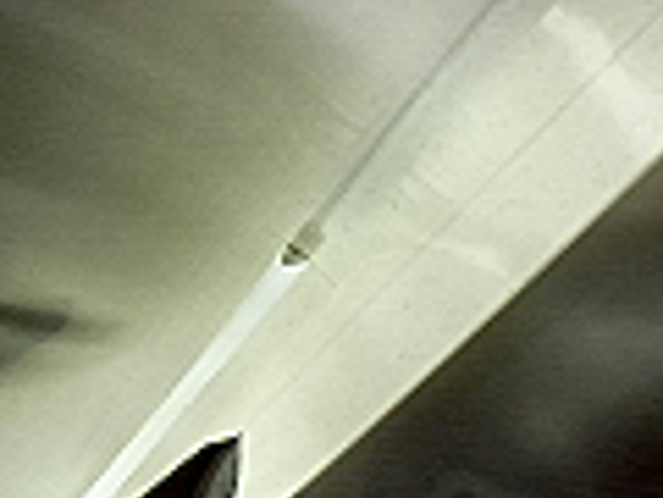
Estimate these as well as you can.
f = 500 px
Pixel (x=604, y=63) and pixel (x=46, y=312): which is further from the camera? Pixel (x=604, y=63)
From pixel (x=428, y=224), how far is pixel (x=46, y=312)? 65.3 cm
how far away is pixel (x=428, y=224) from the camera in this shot 84.1 cm
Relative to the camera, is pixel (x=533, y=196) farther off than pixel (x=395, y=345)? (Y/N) N
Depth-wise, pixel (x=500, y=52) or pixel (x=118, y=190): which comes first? Pixel (x=118, y=190)
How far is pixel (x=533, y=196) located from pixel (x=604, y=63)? 20.5 cm
